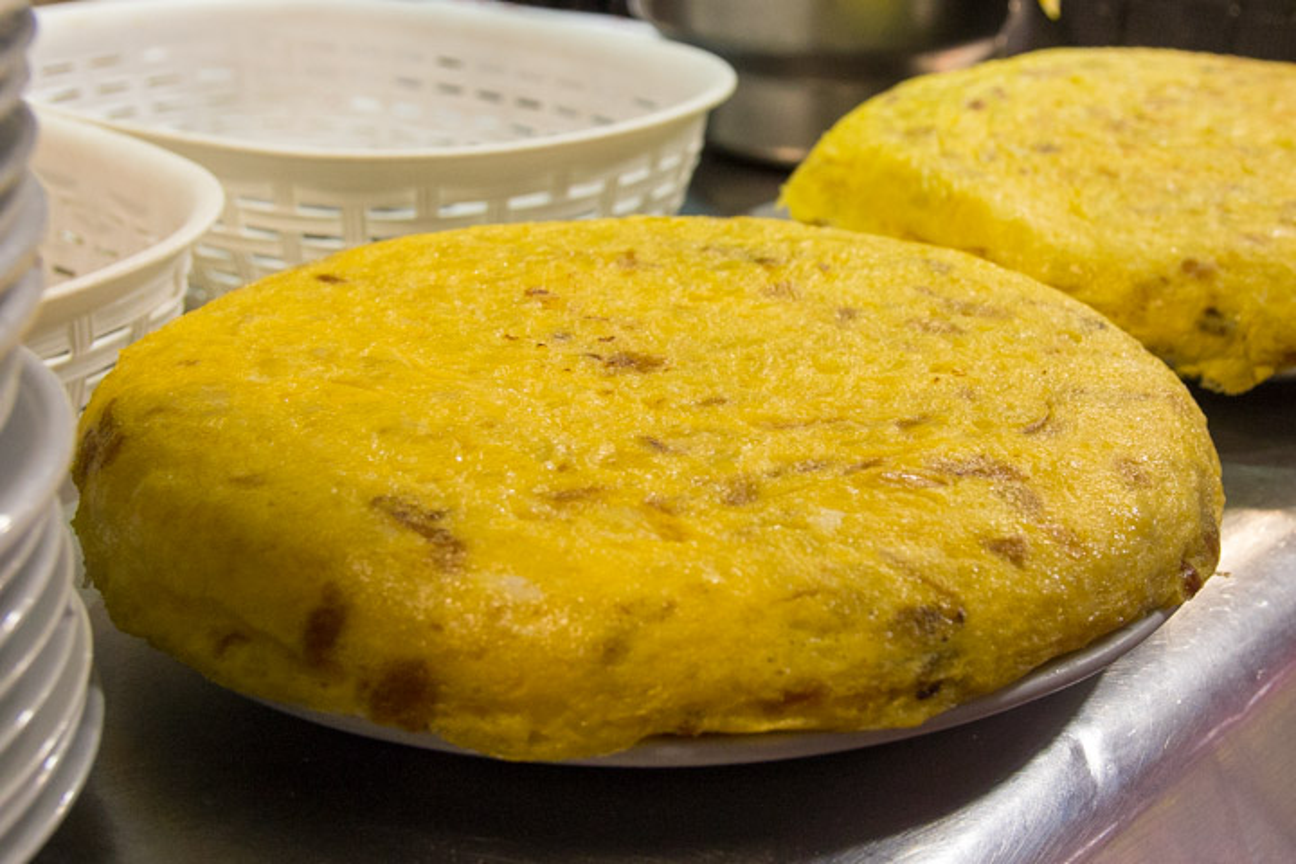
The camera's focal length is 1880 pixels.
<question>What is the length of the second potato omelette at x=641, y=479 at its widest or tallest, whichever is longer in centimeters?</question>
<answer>Approx. 26.3 cm</answer>
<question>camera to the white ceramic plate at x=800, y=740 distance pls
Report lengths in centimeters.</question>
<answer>Approx. 40.7 cm</answer>
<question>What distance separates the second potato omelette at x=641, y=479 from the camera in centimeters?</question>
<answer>Approx. 43.4 cm</answer>
